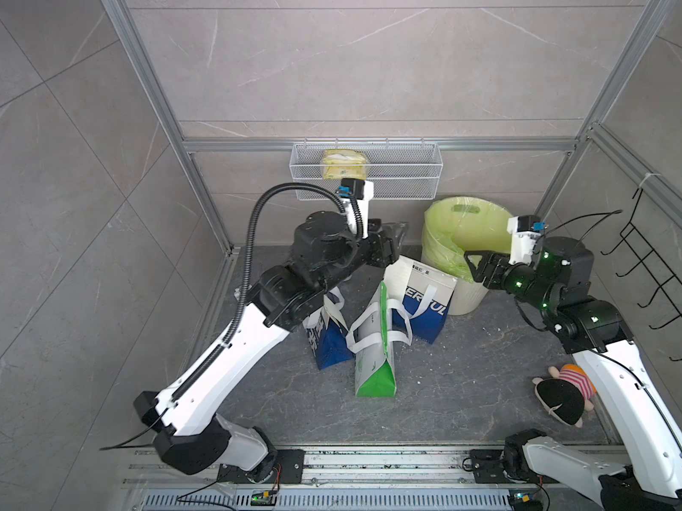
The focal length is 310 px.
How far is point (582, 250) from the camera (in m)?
0.46
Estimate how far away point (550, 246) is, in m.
0.48
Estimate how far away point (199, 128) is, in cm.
91.2
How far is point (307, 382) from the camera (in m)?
0.89
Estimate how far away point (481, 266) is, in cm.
58.8
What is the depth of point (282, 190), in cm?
43.4
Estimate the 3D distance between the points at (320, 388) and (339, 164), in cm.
64.4
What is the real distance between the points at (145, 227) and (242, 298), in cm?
58.4
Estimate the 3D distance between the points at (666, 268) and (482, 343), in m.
0.47
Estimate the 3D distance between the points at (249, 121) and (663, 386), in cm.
123.8
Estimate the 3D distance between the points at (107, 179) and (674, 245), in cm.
126.6
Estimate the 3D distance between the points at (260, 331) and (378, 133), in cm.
73.7
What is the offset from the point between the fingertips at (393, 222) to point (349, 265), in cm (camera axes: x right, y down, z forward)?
-7.8, 8.3, -10.5
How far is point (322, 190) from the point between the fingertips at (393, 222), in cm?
17.5
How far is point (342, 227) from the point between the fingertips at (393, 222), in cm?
20.0
